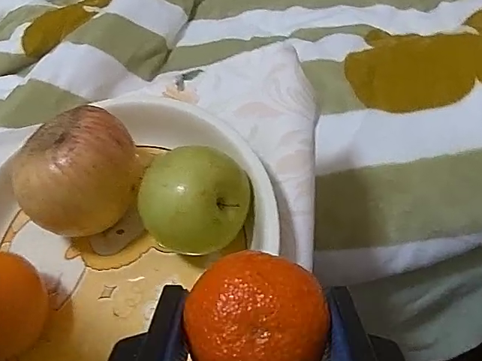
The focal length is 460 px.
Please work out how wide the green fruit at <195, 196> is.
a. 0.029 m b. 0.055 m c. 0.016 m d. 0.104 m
b. 0.055 m
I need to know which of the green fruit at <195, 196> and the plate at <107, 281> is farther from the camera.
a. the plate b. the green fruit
a. the plate
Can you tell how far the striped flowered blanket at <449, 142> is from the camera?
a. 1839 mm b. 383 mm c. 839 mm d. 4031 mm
b. 383 mm
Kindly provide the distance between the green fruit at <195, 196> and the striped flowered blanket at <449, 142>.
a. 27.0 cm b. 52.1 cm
a. 27.0 cm
